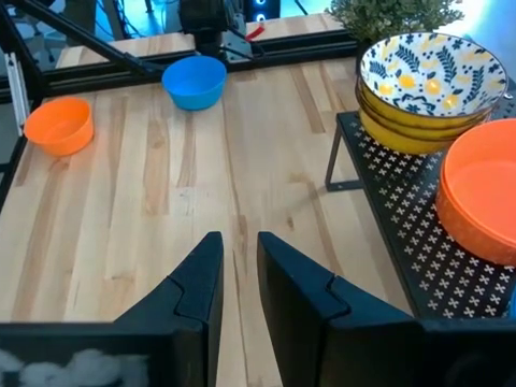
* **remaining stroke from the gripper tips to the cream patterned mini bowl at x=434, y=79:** 10.9 inches
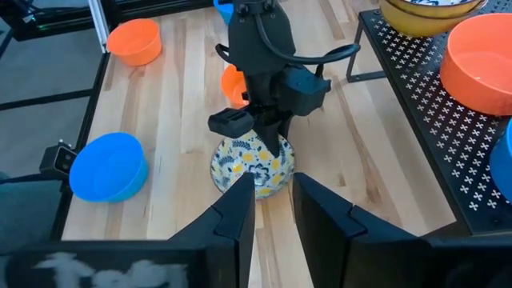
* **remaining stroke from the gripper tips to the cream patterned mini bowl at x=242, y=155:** 10.8 inches
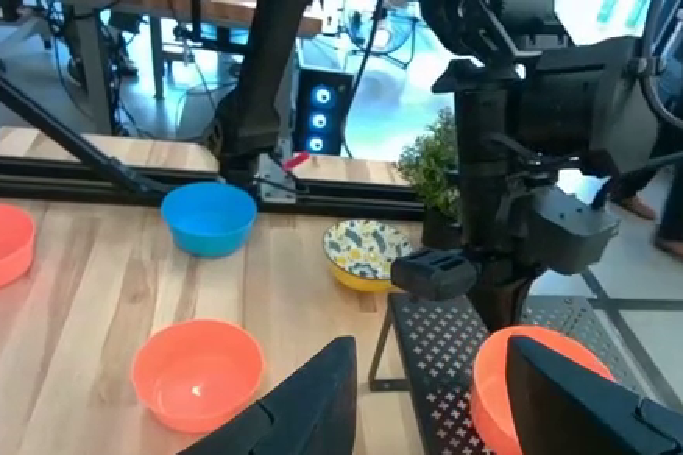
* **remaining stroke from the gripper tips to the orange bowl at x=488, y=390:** 8.5 inches
